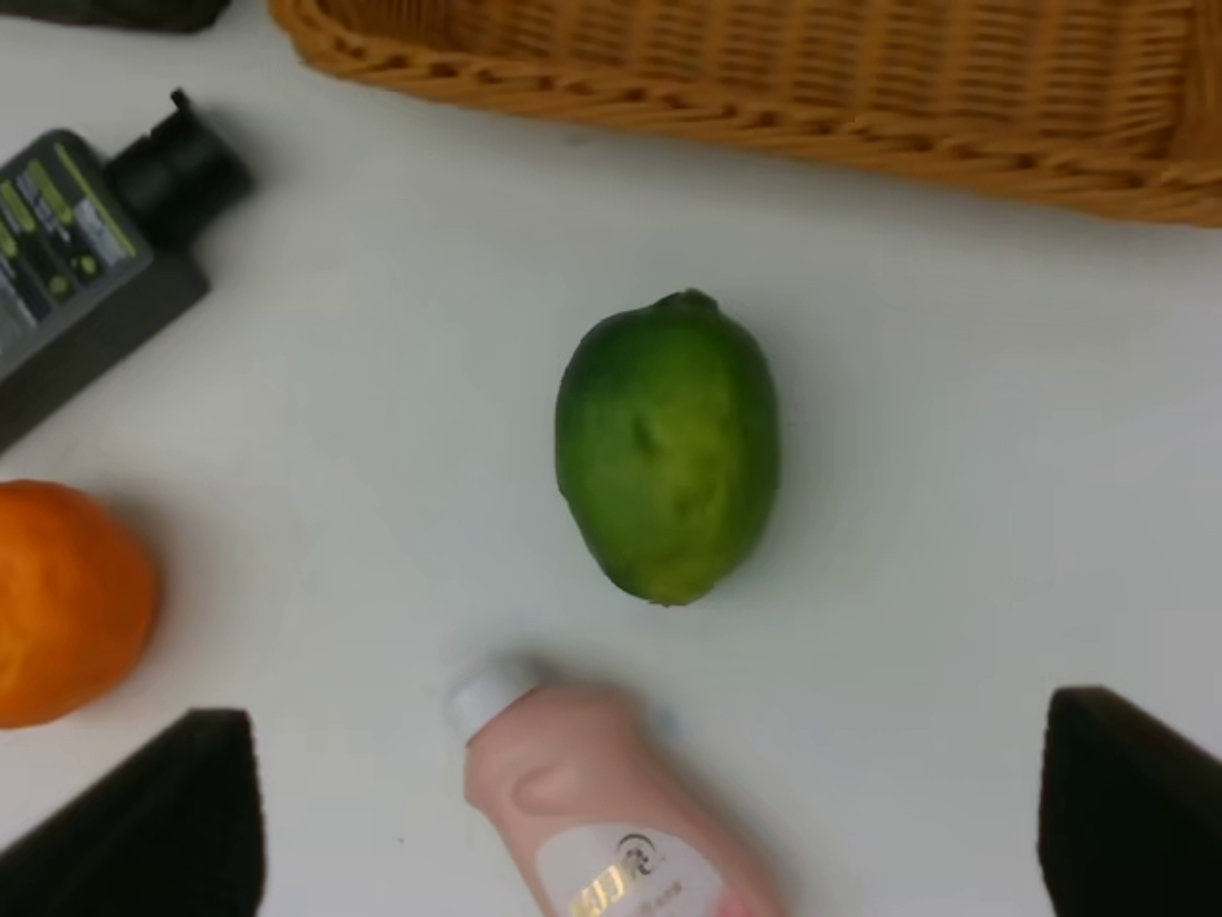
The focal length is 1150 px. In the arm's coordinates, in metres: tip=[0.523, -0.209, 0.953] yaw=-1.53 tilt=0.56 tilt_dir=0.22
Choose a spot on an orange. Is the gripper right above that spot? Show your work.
Orange: pixel (79, 577)
Where the gripper would land: (713, 690)
Error right in the image ≈ -0.177 m
Error up in the image ≈ 0.034 m
Image right, in the arm's axes = (cos(yaw), sin(yaw)) = (cos(-1.53), sin(-1.53)) = (0.041, -0.999)
Image up, in the arm's axes = (-sin(yaw), cos(yaw)) = (0.999, 0.041)
Move = error right × image right + error up × image up = -0.177 × (0.041, -0.999) + 0.034 × (0.999, 0.041) = (0.027, 0.178) m
Goal = tip + move = (0.523, -0.209) + (0.027, 0.178) = (0.550, -0.031) m
Length of the move = √(0.027² + 0.178²) = 0.180 m
Lined up (within 0.02 m)? 0.180 ≥ 0.02, so no
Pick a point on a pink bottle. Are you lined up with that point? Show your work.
Pink bottle: pixel (604, 835)
Where the gripper would land: (713, 690)
Error right in the image ≈ -0.029 m
Error up in the image ≈ -0.036 m
Image right, in the arm's axes = (cos(yaw), sin(yaw)) = (cos(-1.53), sin(-1.53)) = (0.041, -0.999)
Image up, in the arm's axes = (-sin(yaw), cos(yaw)) = (0.999, 0.041)
Move = error right × image right + error up × image up = -0.029 × (0.041, -0.999) + (-0.036) × (0.999, 0.041) = (-0.037, 0.027) m
Goal = tip + move = (0.523, -0.209) + (-0.037, 0.027) = (0.486, -0.182) m
Length of the move = √((-0.037)² + 0.027²) = 0.046 m
Lined up (within 0.02 m)? 0.046 ≥ 0.02, so no
